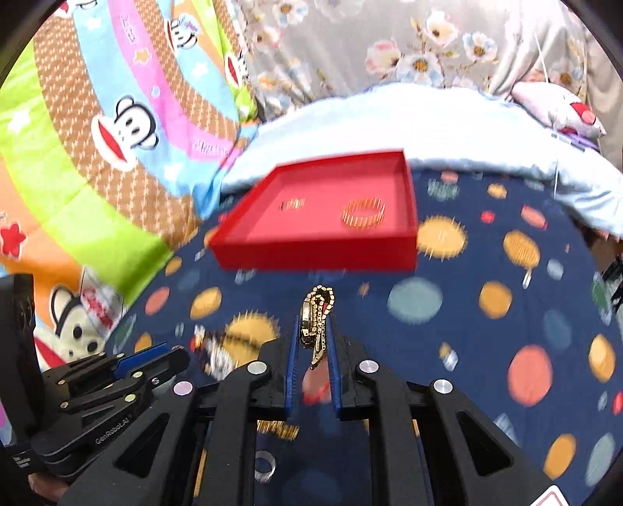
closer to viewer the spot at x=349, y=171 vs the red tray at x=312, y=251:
The red tray at x=312, y=251
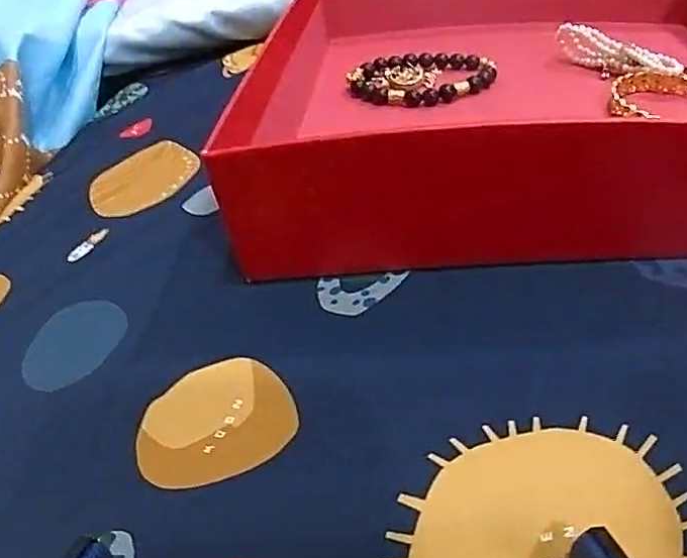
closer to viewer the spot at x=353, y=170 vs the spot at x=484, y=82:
The spot at x=353, y=170
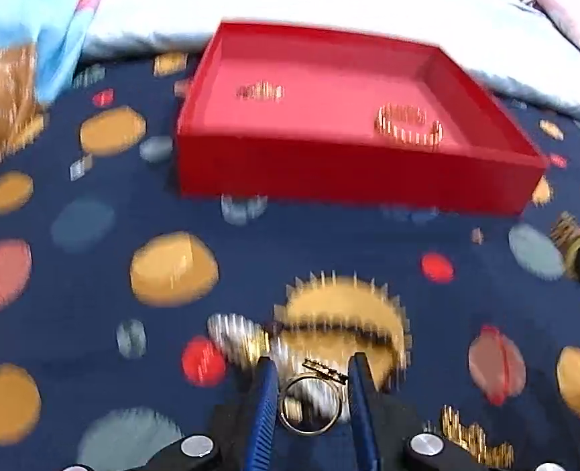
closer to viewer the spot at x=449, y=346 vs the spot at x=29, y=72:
The spot at x=449, y=346
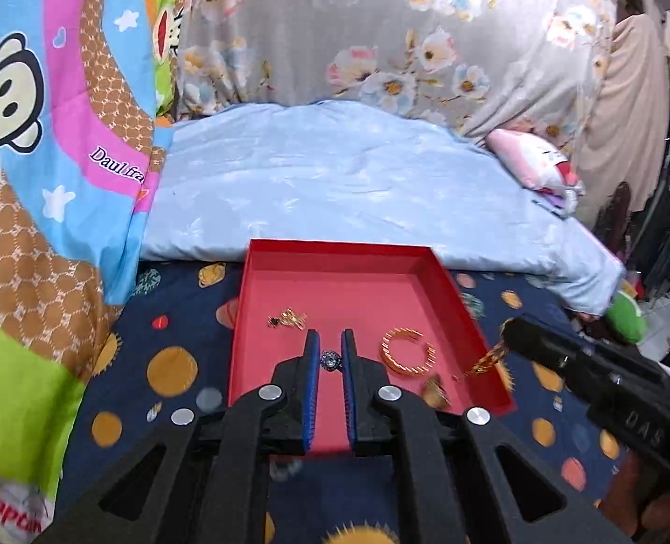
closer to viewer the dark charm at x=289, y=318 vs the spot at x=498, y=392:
The spot at x=498, y=392
